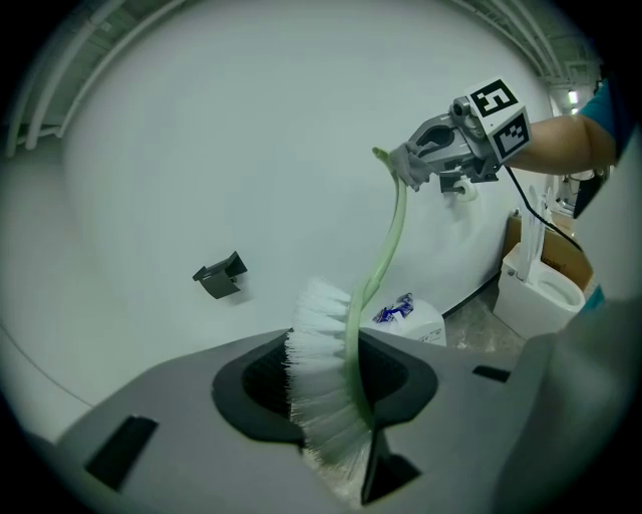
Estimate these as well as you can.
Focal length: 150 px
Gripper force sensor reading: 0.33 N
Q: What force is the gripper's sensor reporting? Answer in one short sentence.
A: The gripper force sensor reads 0.33 N.
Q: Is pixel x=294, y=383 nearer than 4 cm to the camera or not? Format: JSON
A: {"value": false}
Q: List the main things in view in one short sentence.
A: A brush, a gripper with black-and-white markers, a person's arm, a toilet, a cardboard box and a wall are in view.
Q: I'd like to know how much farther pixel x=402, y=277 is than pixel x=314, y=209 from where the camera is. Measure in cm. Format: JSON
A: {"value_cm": 18.7}
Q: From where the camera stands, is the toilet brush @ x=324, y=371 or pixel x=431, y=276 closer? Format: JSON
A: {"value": "toilet brush @ x=324, y=371"}
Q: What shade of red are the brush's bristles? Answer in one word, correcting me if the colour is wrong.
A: White
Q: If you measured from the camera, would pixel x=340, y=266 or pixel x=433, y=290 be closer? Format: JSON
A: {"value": "pixel x=340, y=266"}
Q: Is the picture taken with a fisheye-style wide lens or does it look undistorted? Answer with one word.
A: Fisheye
